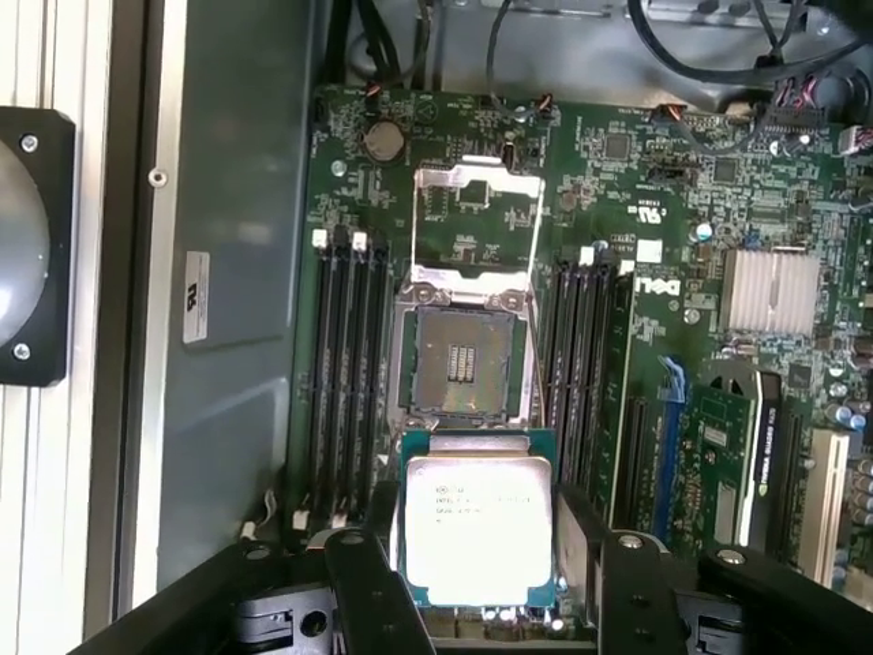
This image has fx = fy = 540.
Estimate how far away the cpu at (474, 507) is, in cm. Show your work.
Real size ≈ 5.0 cm
Opposite edges: (474, 430), (474, 606)
Apparent size = 606 - 430 = 176 px
Depth = focal length · real size / apparent size = 540 · 5.0 / 176 = 15.3 cm
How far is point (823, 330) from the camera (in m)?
0.287
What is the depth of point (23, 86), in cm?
31.0
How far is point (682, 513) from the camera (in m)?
0.268
